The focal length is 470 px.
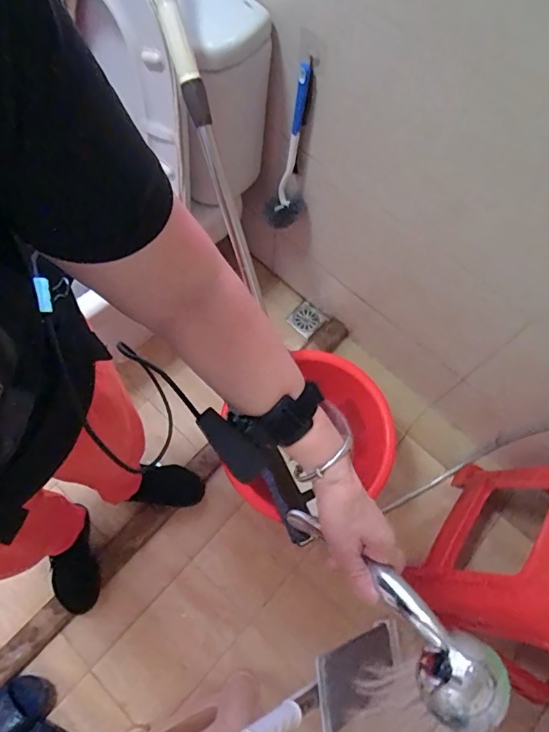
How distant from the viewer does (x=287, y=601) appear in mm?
1038

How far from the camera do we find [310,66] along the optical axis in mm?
778

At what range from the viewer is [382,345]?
4.062 feet

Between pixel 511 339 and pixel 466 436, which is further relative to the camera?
pixel 466 436

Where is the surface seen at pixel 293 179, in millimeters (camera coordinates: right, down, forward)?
(41, -401, 1014)

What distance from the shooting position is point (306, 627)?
39.82 inches

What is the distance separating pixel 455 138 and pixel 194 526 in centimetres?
93.6

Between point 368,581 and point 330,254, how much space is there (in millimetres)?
842

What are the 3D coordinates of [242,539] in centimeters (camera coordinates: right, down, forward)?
(-7.5, 40.0, 108.8)

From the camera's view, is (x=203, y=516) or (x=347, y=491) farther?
(x=203, y=516)

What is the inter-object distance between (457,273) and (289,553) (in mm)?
693

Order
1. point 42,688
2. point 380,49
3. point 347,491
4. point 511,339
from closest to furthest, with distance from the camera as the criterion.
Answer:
point 347,491 < point 380,49 < point 511,339 < point 42,688

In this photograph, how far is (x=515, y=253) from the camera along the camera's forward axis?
72.6cm

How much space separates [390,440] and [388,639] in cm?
43.4

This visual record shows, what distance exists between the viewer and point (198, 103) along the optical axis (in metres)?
0.68

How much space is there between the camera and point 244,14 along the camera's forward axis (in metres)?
0.78

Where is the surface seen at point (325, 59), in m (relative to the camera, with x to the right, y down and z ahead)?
(0.081, -0.487, 0.750)

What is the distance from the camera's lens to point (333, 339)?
1.35 meters

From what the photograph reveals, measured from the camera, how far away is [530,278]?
2.423ft

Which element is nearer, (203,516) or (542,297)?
(542,297)

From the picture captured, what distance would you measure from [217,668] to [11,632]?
469 mm

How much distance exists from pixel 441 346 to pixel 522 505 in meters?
0.48

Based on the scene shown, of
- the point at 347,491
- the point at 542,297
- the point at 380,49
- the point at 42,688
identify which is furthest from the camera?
the point at 42,688
